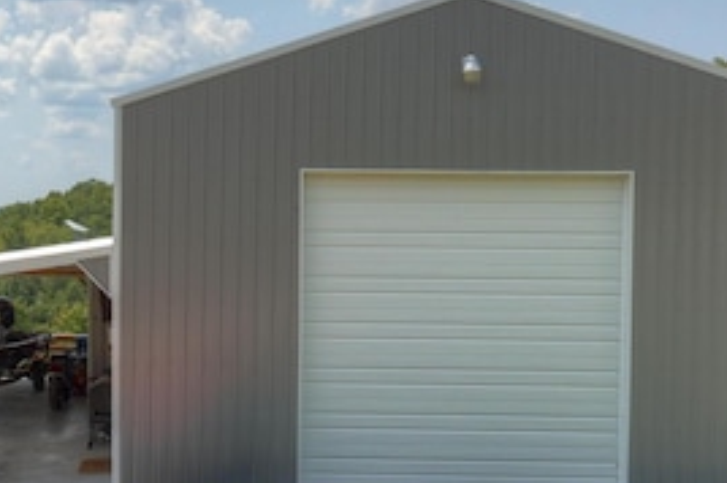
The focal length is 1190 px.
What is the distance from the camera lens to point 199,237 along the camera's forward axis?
409 inches

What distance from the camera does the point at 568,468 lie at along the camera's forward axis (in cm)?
1069

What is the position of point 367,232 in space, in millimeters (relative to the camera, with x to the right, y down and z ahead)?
(29, -84, 10674)

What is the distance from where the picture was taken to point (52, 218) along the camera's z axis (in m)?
37.5

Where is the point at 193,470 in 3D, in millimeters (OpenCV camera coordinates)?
(-1497, 2019, 10372)

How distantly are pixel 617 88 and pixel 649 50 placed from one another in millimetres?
420

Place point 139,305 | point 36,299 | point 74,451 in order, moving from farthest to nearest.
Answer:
point 36,299, point 74,451, point 139,305

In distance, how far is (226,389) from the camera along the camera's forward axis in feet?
34.2

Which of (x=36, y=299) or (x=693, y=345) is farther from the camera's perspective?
(x=36, y=299)

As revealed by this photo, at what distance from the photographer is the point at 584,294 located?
35.2 ft

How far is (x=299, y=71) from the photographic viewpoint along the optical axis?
1043 cm

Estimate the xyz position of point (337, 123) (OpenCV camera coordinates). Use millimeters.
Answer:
(-234, -1035, 10477)

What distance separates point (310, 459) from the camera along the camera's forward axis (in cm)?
1059

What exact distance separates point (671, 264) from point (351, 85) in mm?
3213

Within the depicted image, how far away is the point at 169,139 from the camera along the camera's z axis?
10352 millimetres

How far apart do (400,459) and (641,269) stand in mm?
2714

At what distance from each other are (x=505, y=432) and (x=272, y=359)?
220 cm

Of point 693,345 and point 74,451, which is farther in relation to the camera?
point 74,451

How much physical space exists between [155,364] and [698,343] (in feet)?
15.6

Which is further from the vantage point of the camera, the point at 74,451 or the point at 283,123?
the point at 74,451

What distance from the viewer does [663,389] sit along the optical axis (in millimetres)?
10593

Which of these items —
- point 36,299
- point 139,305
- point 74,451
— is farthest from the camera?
point 36,299

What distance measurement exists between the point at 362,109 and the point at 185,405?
3024 millimetres
